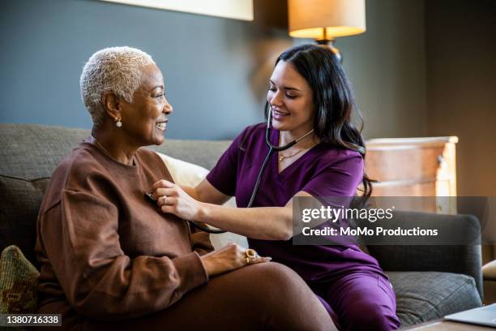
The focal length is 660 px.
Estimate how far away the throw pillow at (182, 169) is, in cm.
205.3
